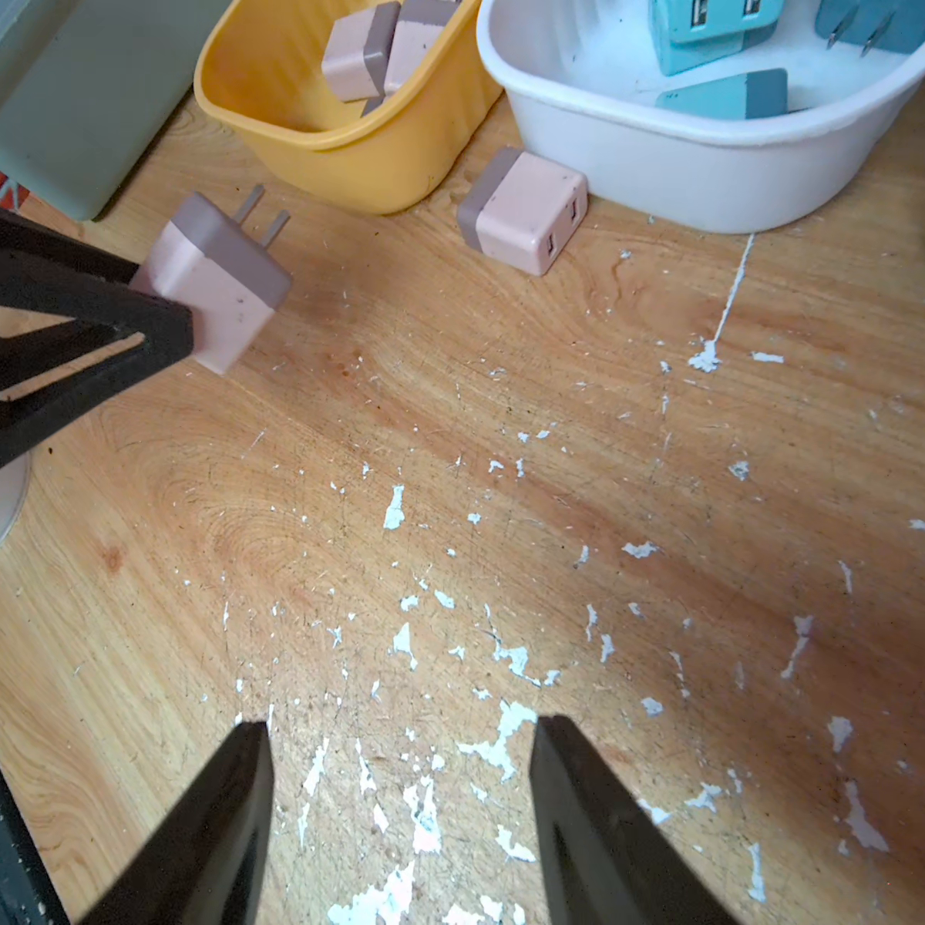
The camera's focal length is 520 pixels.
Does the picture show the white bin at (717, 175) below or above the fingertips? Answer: Above.
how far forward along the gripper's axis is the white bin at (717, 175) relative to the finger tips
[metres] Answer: 0.141 meters.
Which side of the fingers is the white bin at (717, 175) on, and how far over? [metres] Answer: 0.109 meters right.
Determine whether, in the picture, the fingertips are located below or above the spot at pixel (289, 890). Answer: Above.
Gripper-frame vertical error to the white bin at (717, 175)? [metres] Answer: 0.087 meters up.
